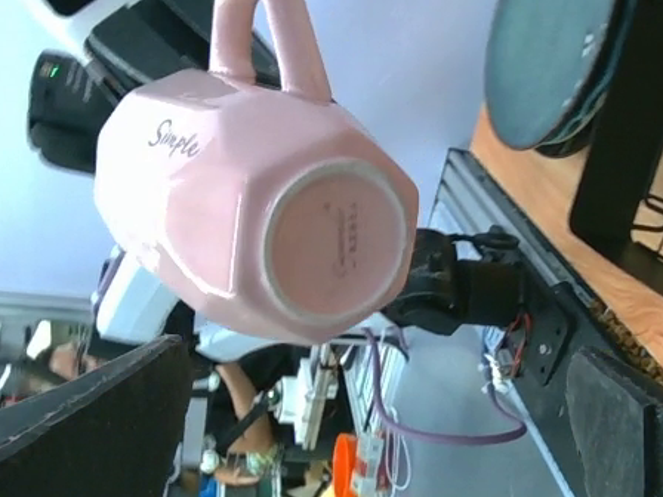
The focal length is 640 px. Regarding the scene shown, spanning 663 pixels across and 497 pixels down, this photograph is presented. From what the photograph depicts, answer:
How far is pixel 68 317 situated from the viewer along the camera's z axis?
903 millimetres

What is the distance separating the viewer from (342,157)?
17.0 cm

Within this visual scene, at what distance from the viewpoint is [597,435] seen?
0.385 ft

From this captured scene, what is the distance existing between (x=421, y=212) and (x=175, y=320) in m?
0.404

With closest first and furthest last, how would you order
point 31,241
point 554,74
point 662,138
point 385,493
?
point 662,138
point 554,74
point 31,241
point 385,493

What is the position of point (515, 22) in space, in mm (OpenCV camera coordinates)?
(172, -209, 581)

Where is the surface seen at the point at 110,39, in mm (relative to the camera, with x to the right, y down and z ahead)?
(-92, -88, 283)

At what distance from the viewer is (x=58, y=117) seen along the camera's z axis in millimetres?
358

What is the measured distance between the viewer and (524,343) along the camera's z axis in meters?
0.575

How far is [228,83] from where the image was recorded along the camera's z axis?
20.7cm

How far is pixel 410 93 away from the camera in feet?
2.677

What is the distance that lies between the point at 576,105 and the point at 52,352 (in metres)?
0.717

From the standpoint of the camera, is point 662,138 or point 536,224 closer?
point 662,138

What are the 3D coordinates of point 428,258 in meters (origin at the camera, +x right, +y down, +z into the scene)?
(0.085, 0.009, 0.545)

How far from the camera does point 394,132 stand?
839mm

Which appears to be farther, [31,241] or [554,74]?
[31,241]

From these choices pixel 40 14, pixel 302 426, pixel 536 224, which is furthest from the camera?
pixel 302 426

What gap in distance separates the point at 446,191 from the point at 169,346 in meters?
0.746

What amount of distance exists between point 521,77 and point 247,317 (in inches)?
18.52

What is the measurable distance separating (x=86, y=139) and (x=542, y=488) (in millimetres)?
441

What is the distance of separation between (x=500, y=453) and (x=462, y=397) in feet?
0.382

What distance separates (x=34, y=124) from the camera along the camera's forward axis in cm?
35.9

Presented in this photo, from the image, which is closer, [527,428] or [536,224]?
[527,428]
